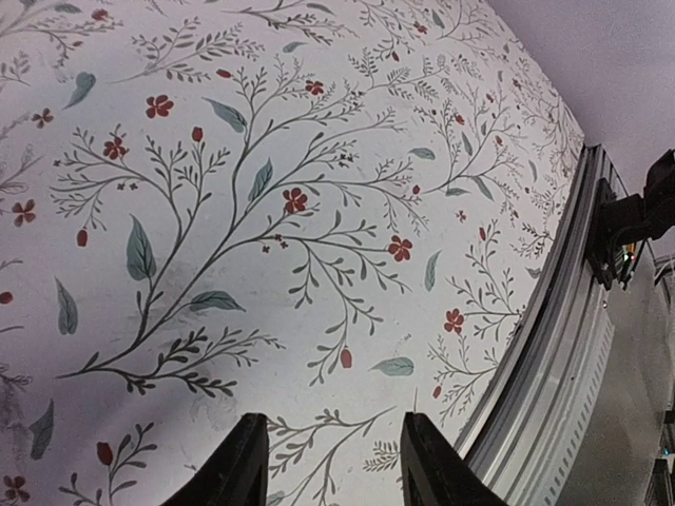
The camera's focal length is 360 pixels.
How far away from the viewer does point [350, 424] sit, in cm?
Maybe 17.8 centimetres.
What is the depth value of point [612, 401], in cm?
That's 32.4 centimetres.
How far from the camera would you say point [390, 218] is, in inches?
Point [390, 218] sits about 8.9 inches away.
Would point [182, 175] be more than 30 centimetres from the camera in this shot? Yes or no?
no
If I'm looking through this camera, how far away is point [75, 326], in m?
Somewhere near 0.131 metres.
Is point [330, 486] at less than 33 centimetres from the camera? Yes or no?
yes
